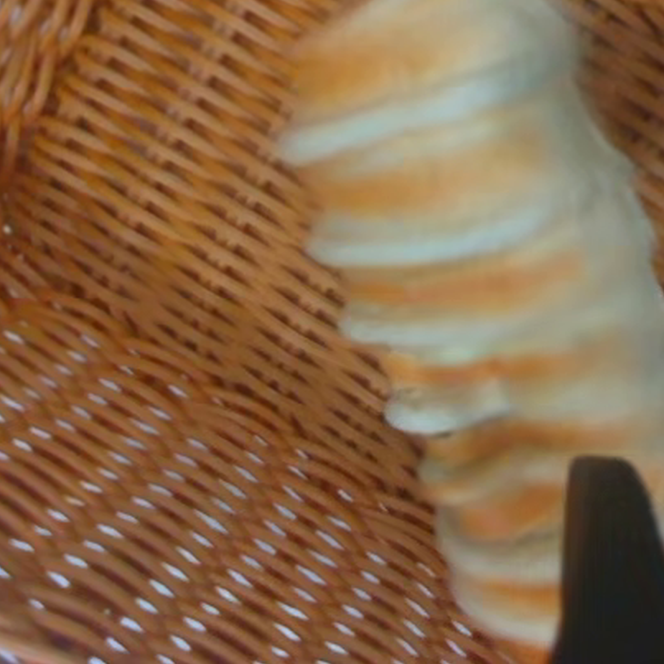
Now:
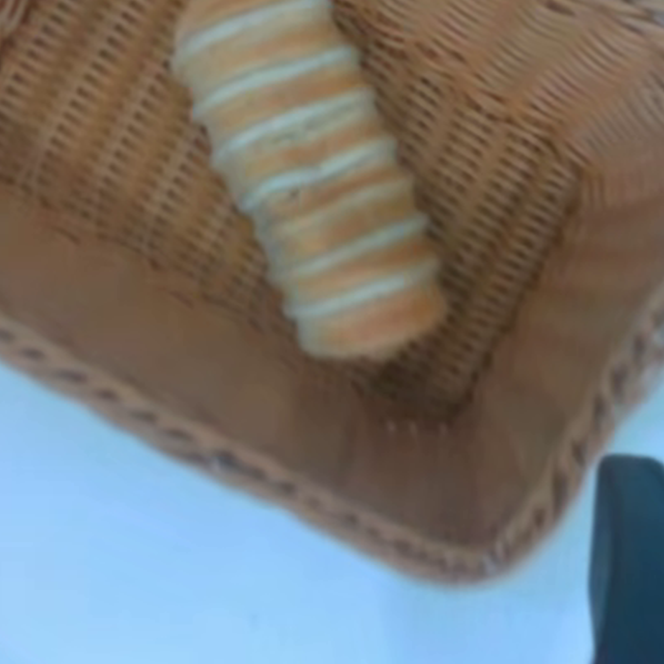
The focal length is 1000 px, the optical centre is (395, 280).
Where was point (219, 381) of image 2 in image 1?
out of view
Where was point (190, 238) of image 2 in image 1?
[350, 381]
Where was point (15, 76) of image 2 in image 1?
[80, 119]
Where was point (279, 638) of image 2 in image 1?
out of view
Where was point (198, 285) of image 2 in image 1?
[362, 457]
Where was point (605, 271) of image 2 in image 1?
out of view
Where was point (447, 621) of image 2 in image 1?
out of view
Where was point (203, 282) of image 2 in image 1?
[370, 452]
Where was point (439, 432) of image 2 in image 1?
out of view
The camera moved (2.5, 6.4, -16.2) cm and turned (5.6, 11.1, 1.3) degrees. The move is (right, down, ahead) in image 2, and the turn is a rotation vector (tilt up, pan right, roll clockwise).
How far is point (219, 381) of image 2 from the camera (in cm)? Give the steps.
Match in image 1: out of view, so can't triangulate
Depth by eye ≈ 34.7 cm
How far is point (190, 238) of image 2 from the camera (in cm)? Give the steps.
Match in image 1: (350, 381)
Lens distortion: small
Without the rotation = (350, 381) rotated by (-5.6, -11.1, -1.3) degrees = (153, 489)
Disparity in y = 489 − 238 = 251 px
Pixels from centre = 489 − 280 = 209 px
Depth = (focal length × move down − pixels from centre × move ahead) ÷ disparity = (1000 × 6.4 − 209 × (-16.2)) ÷ 251 = (6400 − (-3385.8)) ÷ 251 = 9785.8 ÷ 251 = 39.0 cm
